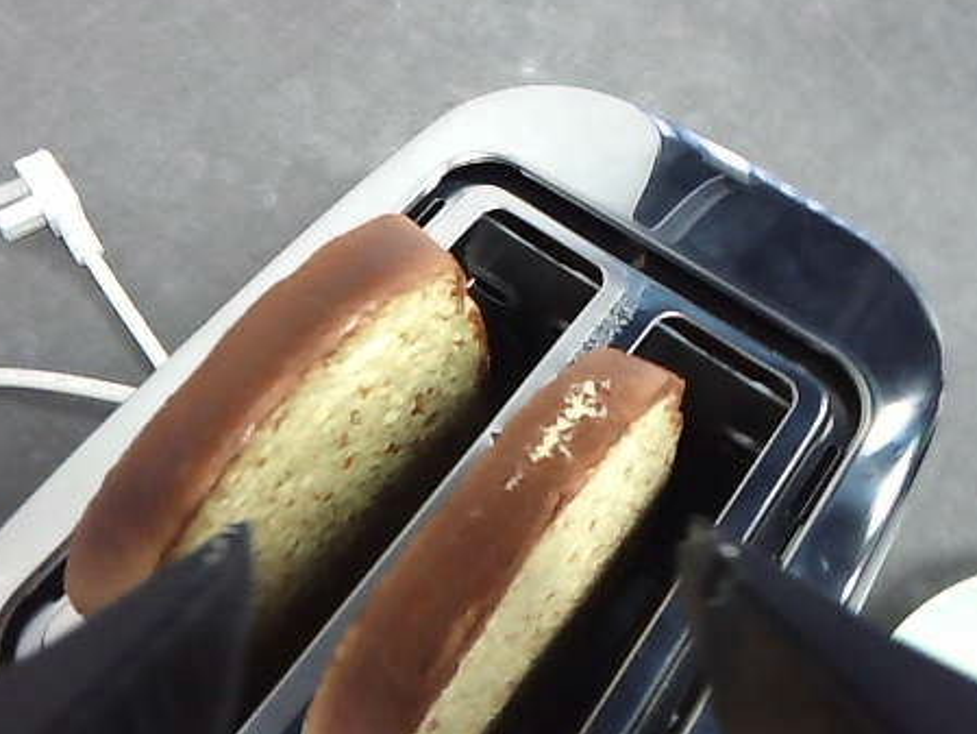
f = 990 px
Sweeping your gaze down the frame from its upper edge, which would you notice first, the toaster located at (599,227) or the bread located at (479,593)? the toaster
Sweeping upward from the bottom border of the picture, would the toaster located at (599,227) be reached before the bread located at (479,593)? no
